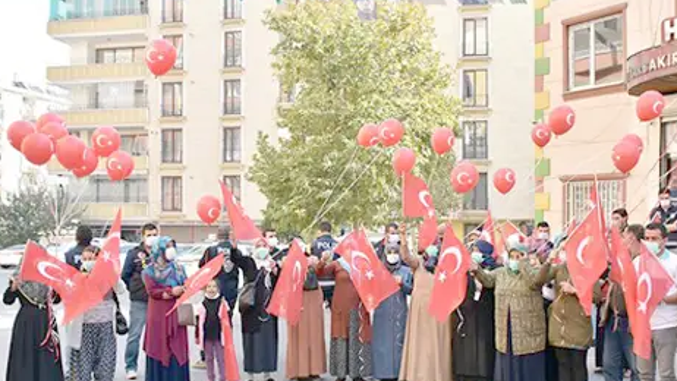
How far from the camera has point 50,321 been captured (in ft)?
30.3

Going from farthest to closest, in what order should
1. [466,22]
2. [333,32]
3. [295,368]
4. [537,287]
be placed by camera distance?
1. [466,22]
2. [333,32]
3. [295,368]
4. [537,287]

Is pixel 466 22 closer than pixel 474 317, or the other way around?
pixel 474 317

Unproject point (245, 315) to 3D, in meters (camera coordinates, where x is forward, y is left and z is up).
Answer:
(10.43, 1.06, -1.43)

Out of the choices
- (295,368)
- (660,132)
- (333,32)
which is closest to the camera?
(295,368)

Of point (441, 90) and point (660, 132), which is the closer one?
point (660, 132)

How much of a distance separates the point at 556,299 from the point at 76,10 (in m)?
46.2

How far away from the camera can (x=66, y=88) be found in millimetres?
50545

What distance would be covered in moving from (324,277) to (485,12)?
111 ft

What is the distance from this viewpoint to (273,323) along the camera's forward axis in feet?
34.6

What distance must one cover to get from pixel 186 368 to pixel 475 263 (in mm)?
3370

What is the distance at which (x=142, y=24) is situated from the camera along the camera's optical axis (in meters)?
48.4

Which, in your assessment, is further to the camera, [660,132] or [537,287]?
[660,132]

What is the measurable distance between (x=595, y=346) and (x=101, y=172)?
41.8 m

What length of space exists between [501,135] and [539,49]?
76.1 ft

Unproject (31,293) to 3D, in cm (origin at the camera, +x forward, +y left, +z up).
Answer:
(915, 303, -102)

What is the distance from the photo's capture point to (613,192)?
1765 centimetres

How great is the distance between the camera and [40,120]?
33.2ft

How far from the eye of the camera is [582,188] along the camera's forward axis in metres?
18.7

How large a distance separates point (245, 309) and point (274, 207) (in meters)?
17.3

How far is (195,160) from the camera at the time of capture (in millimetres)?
47665

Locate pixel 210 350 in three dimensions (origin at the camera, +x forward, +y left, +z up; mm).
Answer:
(10460, 1466, -1838)

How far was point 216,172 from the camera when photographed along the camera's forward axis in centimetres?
4728
